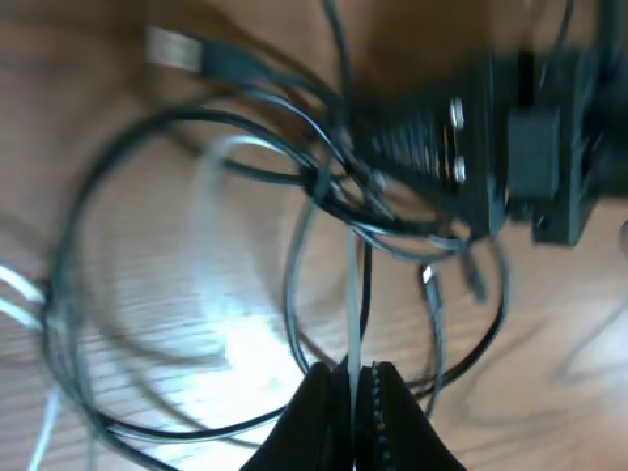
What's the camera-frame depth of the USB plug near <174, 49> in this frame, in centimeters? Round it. It's roughly 20 cm from the lens.
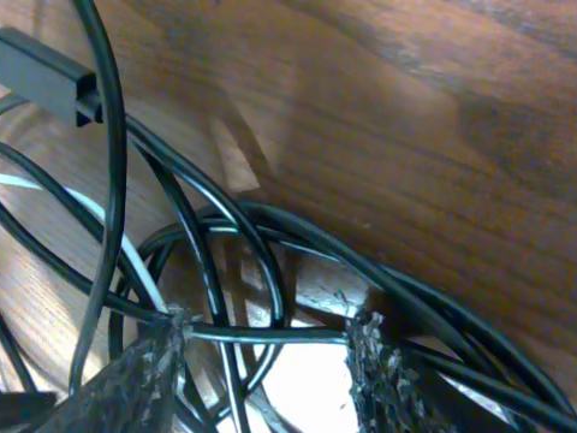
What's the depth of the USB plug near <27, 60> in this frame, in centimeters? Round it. It's roughly 12 cm from the lens.
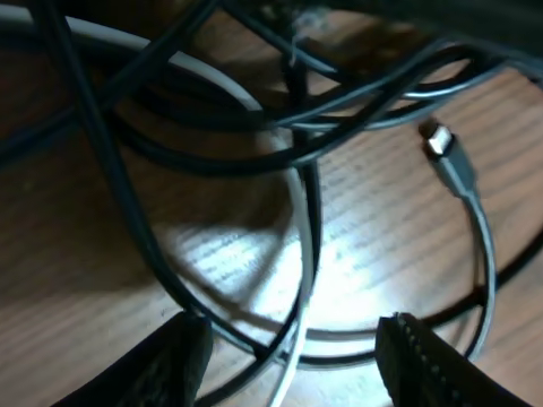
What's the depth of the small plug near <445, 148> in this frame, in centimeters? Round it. It's roughly 12 cm from the lens.
